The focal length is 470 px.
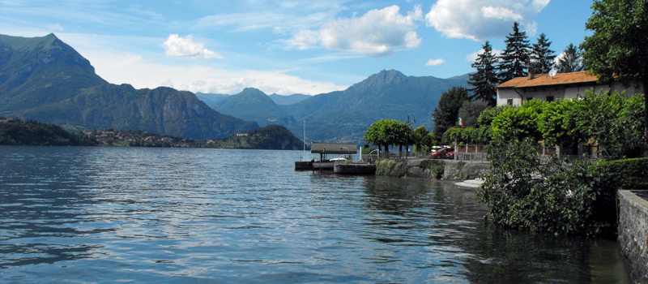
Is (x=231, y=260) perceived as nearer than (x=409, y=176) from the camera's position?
Yes

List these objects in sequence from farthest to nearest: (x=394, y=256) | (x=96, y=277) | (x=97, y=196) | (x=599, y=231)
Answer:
(x=97, y=196)
(x=599, y=231)
(x=394, y=256)
(x=96, y=277)

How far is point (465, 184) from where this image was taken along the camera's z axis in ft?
144

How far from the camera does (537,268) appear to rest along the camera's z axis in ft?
48.8

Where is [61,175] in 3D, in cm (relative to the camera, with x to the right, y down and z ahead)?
(-3047, 391, 5416)

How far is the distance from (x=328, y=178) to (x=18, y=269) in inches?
1846

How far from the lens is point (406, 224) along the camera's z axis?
76.1ft

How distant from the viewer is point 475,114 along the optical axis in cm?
7931

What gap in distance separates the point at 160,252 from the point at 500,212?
50.2 ft

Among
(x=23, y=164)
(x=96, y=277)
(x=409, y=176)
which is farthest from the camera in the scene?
(x=23, y=164)

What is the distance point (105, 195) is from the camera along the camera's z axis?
3472 centimetres

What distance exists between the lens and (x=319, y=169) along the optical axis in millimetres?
78000

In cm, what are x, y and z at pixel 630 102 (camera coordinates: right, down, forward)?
(2473, -317, 3756)

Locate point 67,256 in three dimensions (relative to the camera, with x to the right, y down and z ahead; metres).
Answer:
(-8.45, 3.78, 15.34)

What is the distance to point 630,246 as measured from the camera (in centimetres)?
1441

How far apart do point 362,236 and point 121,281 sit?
394 inches

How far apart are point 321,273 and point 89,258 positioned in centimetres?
766

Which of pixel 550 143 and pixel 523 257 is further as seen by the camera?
pixel 550 143

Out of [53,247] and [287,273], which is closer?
[287,273]

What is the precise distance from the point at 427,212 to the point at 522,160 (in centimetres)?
747

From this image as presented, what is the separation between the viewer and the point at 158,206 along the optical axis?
29203 mm

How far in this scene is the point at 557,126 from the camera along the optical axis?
140 ft

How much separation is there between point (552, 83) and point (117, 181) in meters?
52.6
